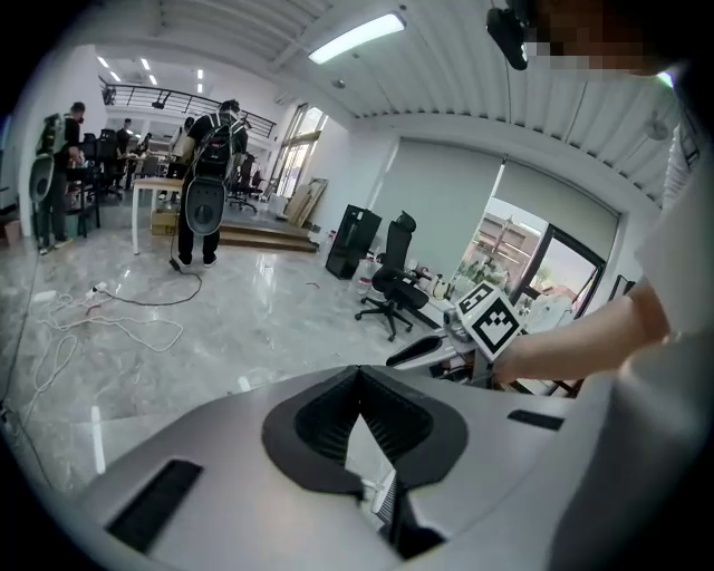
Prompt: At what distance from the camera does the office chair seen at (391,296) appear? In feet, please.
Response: 5.4

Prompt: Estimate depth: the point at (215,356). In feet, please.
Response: 2.4

